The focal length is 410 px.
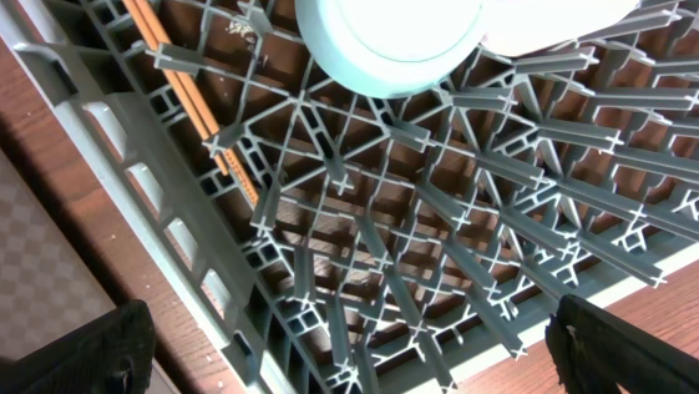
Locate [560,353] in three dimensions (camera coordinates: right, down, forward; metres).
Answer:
(0.049, 0.036, 0.094)

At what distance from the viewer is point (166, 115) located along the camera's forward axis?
0.28 m

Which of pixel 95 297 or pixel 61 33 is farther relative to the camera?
pixel 95 297

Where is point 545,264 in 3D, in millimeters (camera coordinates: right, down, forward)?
(174, 60, 362)

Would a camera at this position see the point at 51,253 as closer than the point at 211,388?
Yes

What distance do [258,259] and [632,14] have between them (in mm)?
329

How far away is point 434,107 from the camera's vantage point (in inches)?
12.00

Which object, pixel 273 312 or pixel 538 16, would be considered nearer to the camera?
pixel 538 16

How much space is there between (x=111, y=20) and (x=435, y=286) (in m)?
0.31

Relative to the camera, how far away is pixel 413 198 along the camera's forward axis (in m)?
0.33

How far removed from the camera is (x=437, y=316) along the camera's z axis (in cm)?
36.6

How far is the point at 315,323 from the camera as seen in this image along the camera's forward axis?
343mm

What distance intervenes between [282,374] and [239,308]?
5.9cm

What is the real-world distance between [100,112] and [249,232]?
136 mm

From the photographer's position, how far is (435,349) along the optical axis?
340 mm

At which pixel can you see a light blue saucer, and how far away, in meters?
(394, 19), 0.207 meters

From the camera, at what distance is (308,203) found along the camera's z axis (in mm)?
315

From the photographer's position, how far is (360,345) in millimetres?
355
